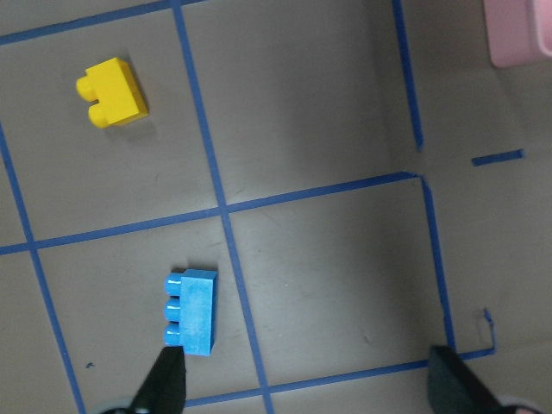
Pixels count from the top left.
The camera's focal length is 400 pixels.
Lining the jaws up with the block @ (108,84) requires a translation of 19.7 centimetres left and 16.0 centimetres up.
